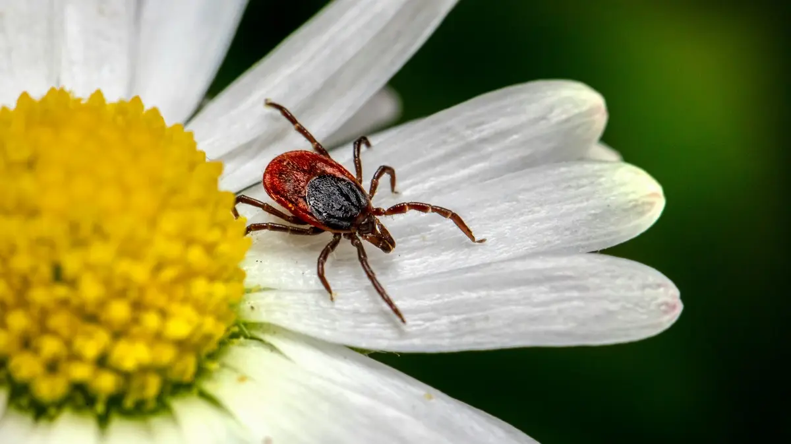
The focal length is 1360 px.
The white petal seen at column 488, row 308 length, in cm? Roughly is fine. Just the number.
1
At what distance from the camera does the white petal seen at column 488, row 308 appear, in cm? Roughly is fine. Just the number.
3
